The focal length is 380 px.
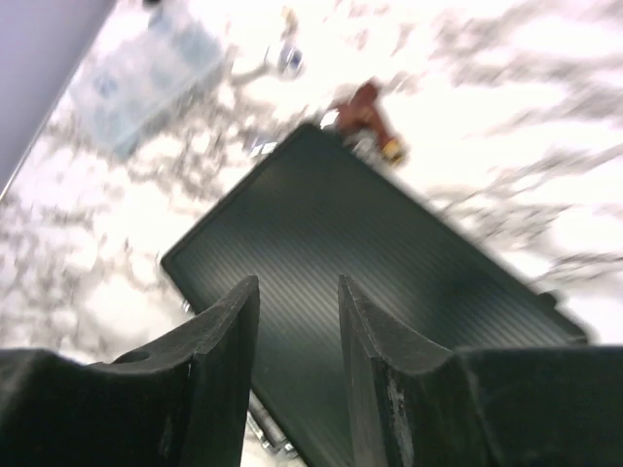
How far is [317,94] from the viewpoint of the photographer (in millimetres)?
455

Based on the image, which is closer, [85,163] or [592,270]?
[592,270]

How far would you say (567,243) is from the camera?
1.069 feet

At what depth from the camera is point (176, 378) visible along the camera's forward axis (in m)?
0.060

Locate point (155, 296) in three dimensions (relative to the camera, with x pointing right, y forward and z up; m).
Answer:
(-0.175, 0.419, -0.067)

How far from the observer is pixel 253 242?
359mm

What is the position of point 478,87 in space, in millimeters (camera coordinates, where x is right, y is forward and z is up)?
(174, 401, 157)

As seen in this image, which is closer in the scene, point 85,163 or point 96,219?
point 96,219

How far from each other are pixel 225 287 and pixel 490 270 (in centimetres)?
22.4

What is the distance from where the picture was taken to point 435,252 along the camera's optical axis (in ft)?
1.013

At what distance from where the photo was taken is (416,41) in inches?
17.49

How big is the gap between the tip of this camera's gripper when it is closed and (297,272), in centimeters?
19.2

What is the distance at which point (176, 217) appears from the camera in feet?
1.469

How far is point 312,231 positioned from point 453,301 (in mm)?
133

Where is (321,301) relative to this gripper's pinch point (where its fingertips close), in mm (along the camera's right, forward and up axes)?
(13, 178, -36)

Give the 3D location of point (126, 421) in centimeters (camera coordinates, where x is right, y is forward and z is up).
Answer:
(-2.5, 5.0, -2.5)

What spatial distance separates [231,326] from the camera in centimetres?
9.6

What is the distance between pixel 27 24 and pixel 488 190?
705mm

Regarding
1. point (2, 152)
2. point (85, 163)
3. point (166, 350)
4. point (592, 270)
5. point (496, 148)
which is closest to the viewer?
point (166, 350)

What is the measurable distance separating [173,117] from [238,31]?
15.5cm

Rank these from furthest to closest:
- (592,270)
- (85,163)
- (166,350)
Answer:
1. (85,163)
2. (592,270)
3. (166,350)

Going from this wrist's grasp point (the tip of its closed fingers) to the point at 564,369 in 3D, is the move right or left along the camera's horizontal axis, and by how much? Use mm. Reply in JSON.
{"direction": "right", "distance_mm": 28}

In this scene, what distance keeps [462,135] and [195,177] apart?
0.306 meters

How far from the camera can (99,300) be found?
1.434 ft

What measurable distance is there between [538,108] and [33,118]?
0.715 meters

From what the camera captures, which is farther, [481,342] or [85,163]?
[85,163]

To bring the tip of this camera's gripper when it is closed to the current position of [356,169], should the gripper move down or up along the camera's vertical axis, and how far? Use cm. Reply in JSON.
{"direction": "up", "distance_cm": 8.1}
